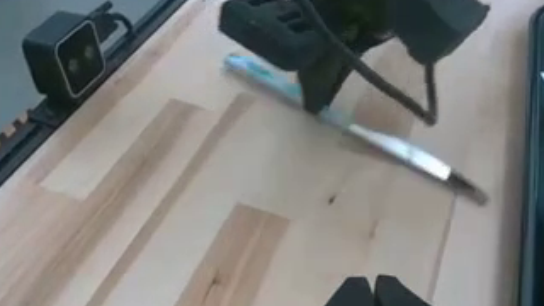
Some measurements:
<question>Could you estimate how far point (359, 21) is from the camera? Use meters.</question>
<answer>0.347 m.</answer>
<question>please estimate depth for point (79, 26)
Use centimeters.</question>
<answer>39.9 cm.</answer>
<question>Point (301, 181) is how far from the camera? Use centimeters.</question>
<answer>36.8 cm.</answer>
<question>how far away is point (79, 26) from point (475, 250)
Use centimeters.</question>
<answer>30.3 cm.</answer>
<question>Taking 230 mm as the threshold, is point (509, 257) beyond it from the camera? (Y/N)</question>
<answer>Y.</answer>
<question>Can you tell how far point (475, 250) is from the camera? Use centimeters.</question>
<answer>32.9 cm.</answer>
